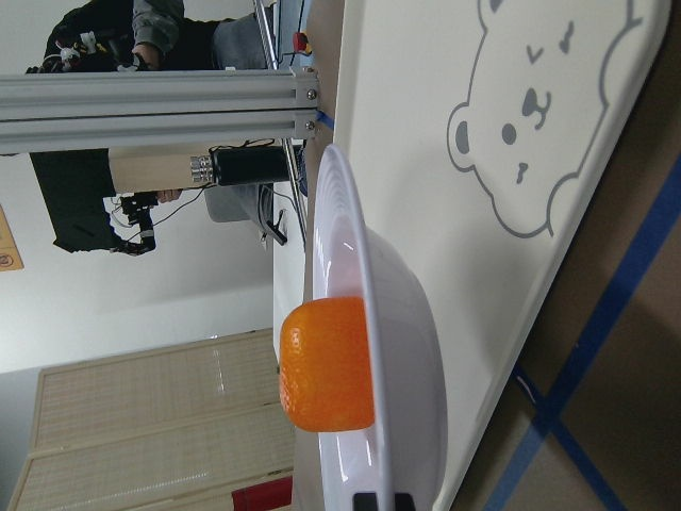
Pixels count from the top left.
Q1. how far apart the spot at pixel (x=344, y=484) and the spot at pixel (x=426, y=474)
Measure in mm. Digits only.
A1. 91

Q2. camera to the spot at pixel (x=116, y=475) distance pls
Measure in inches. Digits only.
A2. 73.2

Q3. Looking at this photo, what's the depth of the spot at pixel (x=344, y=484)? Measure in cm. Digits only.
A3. 24.0

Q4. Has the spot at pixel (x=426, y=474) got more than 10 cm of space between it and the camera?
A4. yes

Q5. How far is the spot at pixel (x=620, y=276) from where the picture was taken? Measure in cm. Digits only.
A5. 17.7

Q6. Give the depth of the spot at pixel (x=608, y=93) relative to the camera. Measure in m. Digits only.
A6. 0.170

